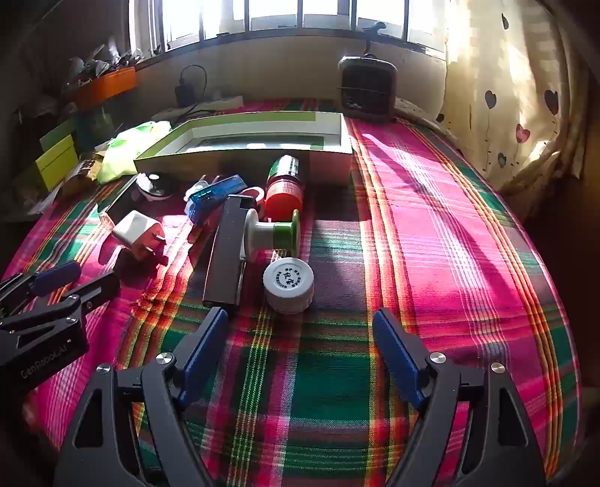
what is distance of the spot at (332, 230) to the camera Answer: Its depth is about 6.7 inches.
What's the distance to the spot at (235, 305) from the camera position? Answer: About 4.7 inches from the camera.
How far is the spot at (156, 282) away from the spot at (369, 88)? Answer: approx 17.9 inches
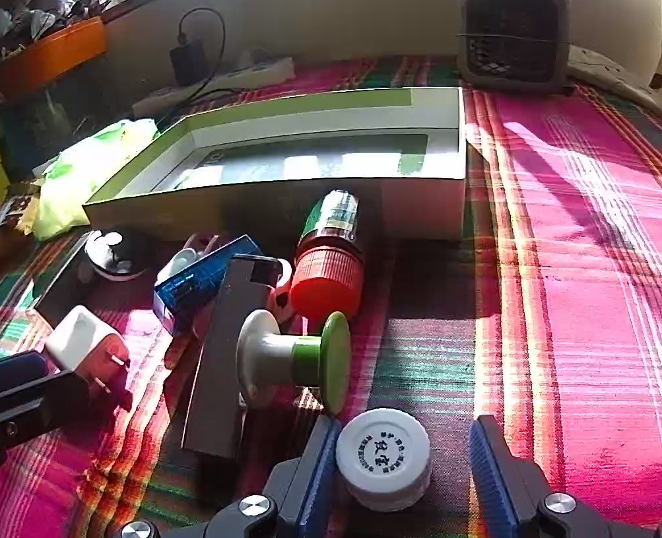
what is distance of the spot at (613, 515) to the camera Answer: Its depth is about 3.3 inches.
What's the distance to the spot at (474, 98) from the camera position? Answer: About 14.4 inches from the camera.
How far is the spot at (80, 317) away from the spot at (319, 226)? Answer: approx 5.0 inches
